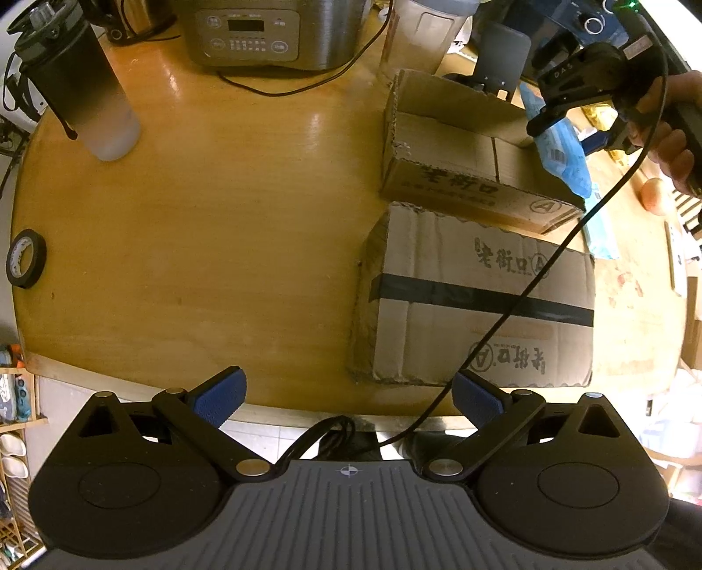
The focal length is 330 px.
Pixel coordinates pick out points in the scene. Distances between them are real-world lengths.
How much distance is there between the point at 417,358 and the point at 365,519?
17.4 centimetres

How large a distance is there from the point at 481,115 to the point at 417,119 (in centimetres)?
7.4

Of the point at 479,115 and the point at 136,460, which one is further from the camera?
the point at 479,115

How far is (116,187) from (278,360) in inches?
10.46

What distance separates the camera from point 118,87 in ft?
0.684

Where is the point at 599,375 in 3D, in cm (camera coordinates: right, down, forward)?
(32.7, 7.1, 33.1)

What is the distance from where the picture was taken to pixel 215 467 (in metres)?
0.066

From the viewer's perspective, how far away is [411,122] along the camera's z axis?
1.033 feet

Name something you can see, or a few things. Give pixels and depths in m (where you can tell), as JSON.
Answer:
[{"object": "closed box", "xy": [478, 303], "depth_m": 0.227}, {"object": "black tape roll", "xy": [26, 259]}]

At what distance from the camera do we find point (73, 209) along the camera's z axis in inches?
10.53

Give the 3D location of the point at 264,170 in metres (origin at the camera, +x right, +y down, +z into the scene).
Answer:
(-0.082, -0.152, 0.301)

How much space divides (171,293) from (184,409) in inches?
9.15

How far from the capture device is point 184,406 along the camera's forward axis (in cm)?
8.6

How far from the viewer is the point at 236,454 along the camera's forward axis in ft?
0.224

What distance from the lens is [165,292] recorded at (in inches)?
10.93

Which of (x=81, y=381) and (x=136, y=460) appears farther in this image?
(x=81, y=381)

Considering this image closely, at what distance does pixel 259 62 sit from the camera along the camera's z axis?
0.869ft
